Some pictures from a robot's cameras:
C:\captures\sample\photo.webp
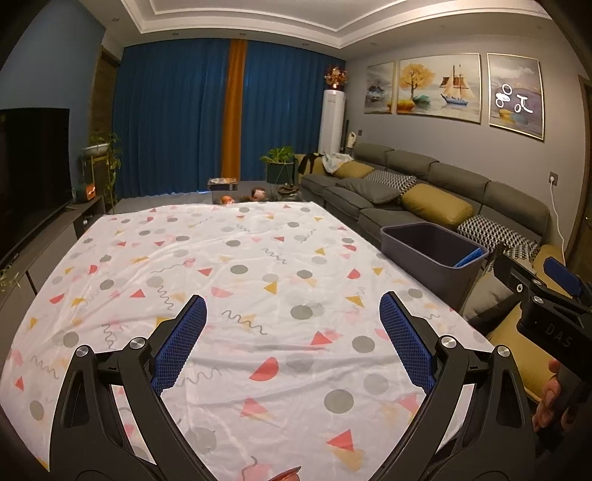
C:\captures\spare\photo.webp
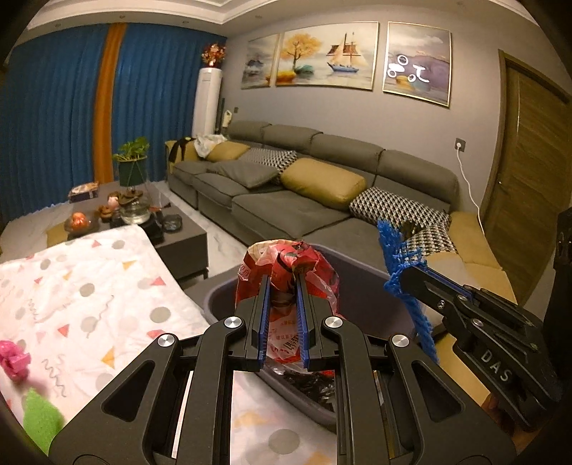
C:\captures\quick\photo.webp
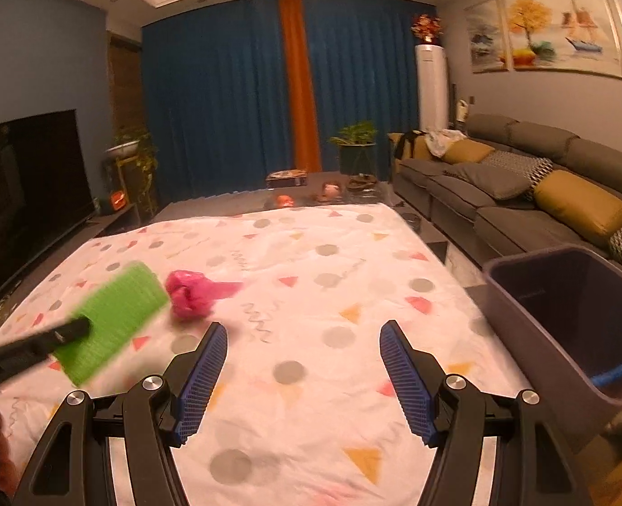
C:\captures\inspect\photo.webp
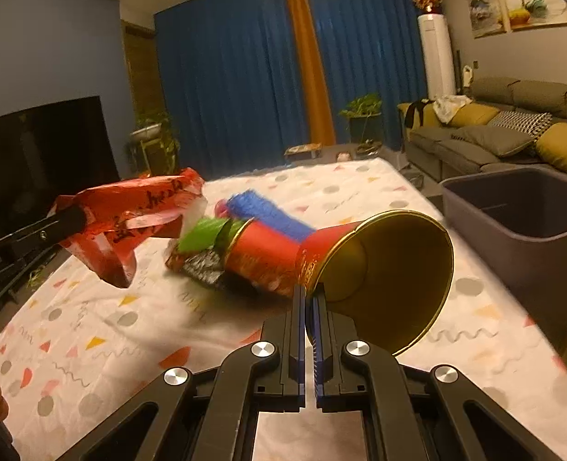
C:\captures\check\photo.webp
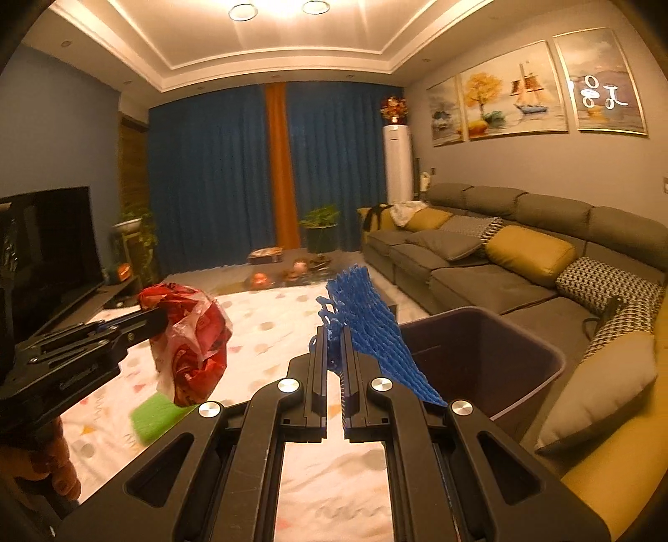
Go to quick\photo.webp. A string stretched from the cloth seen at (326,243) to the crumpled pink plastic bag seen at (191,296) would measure 231 mm.
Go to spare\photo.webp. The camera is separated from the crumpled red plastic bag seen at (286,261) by 111 mm.
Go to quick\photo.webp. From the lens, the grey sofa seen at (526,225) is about 1049 mm away.
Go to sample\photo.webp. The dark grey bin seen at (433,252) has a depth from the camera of 571 mm.
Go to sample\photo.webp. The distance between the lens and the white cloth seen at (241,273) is 386 mm.
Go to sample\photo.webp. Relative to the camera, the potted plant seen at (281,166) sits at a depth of 1442 mm.
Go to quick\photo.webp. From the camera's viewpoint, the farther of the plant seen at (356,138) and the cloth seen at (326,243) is the plant.
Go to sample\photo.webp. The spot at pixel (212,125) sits 2770 mm from the camera.
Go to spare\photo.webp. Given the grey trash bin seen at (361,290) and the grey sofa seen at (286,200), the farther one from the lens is the grey sofa.
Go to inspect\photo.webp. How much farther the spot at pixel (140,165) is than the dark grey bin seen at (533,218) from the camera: 1933 mm.
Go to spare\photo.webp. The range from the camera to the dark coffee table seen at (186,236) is 892 mm.
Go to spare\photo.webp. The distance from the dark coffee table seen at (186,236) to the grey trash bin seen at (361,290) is 792 mm.
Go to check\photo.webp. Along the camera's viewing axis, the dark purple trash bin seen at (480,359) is 387 mm out.
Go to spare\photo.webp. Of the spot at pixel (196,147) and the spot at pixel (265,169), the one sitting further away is the spot at pixel (196,147).
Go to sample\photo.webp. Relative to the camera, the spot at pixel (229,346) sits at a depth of 242 mm.
